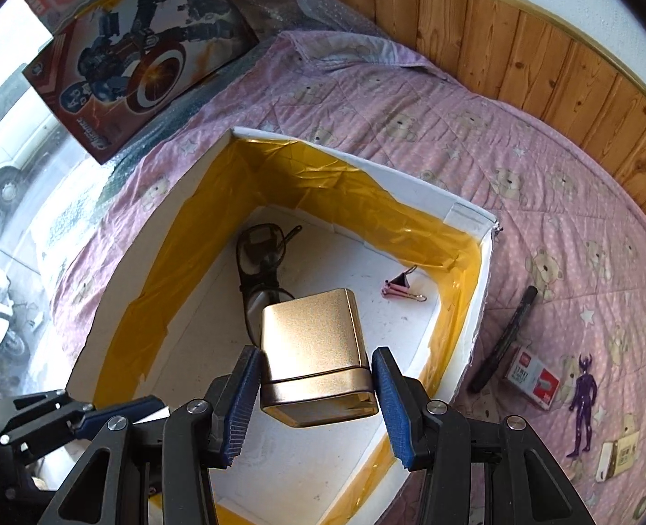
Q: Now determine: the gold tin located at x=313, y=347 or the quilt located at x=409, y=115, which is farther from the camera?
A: the quilt
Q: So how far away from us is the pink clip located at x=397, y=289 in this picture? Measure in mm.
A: 244 millimetres
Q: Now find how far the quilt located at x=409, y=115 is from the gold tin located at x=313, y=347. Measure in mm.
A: 396 millimetres
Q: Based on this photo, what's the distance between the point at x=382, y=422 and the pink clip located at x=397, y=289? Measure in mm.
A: 122 millimetres
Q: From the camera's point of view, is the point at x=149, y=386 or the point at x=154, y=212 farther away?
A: the point at x=149, y=386
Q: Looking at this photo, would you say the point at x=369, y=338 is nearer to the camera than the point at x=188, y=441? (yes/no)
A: no
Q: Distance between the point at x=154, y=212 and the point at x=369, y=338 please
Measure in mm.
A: 214 millimetres
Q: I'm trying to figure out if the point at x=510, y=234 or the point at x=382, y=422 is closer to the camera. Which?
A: the point at x=382, y=422
